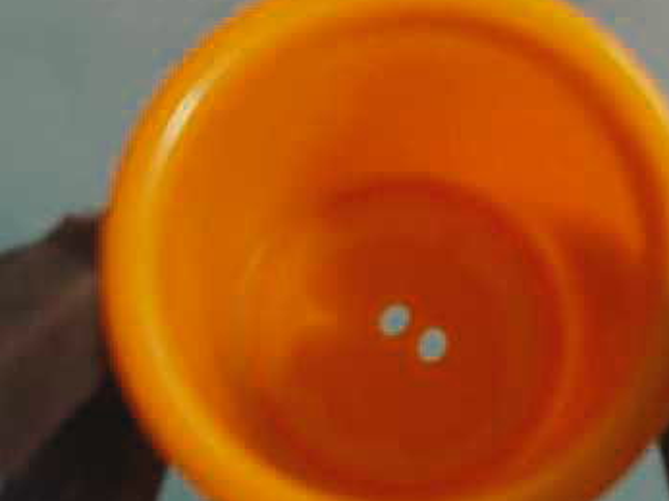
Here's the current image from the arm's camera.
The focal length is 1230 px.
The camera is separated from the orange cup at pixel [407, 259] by sixteen centimetres.
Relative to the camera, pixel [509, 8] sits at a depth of twelve centimetres.
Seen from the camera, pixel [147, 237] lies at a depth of twelve centimetres.
